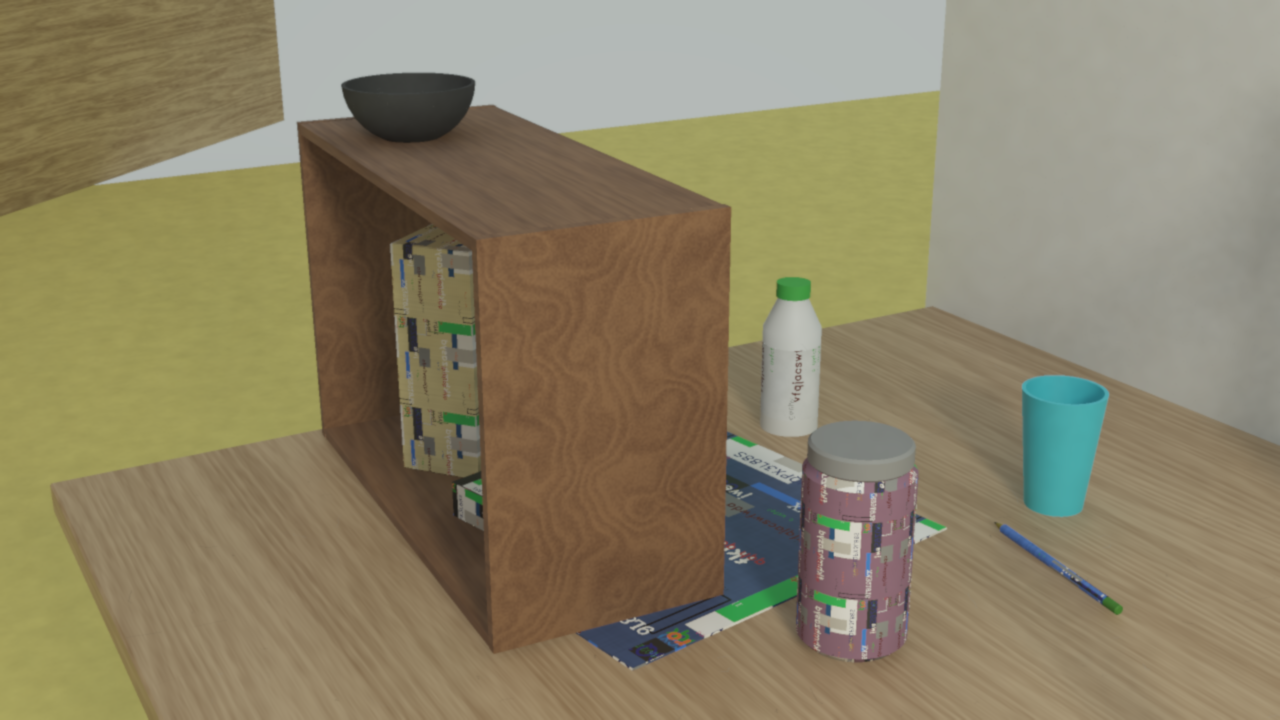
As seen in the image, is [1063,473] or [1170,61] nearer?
[1063,473]

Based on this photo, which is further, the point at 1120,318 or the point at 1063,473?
the point at 1120,318

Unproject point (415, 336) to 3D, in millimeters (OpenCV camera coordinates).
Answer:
(-178, -19, 1159)

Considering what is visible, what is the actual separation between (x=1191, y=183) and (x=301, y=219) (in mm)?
3720

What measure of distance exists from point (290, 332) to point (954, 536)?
275.1cm

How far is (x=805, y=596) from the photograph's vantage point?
0.943m

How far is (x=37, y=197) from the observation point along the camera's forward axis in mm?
4856

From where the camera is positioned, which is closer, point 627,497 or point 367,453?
point 627,497

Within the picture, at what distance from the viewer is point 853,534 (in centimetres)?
90.5

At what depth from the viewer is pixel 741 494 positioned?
3.856 ft

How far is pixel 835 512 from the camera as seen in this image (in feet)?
2.968

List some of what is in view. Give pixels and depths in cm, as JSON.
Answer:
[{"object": "box", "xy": [436, 352], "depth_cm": 115.6}, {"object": "cup", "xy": [1060, 441], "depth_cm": 111.2}]

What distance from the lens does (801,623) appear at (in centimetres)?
95.4

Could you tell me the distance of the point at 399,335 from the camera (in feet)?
3.819

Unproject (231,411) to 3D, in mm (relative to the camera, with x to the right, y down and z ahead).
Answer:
(-875, 110, 3132)

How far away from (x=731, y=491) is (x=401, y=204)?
0.374 metres

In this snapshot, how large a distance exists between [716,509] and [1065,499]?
1.017ft

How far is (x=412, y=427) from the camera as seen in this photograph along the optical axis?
3.899 feet
